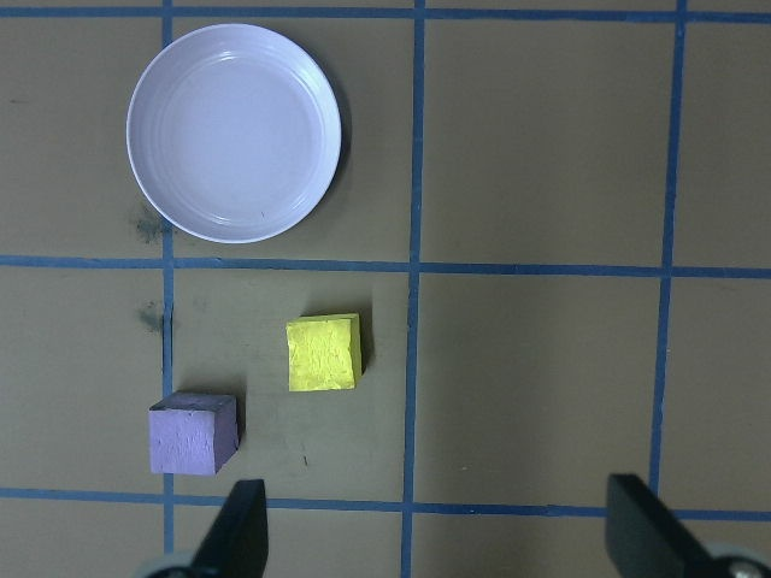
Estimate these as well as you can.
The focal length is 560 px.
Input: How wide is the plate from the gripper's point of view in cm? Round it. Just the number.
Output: 20
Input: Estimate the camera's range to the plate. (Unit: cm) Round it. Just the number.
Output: 53
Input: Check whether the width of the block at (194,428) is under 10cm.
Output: yes
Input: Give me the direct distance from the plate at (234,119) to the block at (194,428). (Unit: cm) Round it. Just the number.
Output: 29
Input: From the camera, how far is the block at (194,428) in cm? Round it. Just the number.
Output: 49
